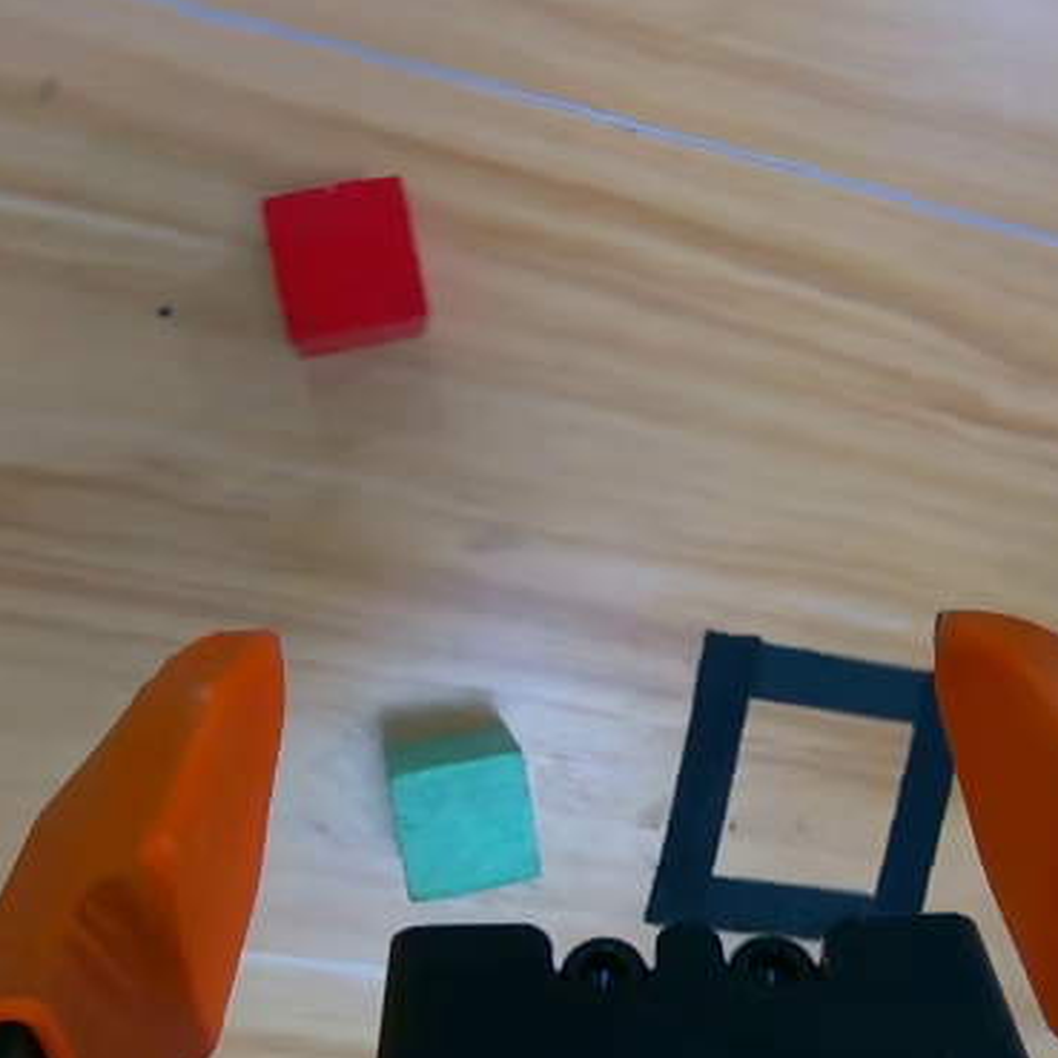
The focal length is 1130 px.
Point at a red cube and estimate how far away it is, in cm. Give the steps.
Pixel: (345, 248)
Endpoints: (275, 279), (413, 253)
Span in the image = sqrt((413 - 275)**2 + (279 - 253)**2) = 140 px
Real span ~ 3.8 cm
Distance from the camera = focal length * real span / span in the image = 1130 * 3.8 / 140 = 30.7 cm
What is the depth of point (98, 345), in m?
0.338
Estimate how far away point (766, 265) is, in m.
0.370
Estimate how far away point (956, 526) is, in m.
0.391
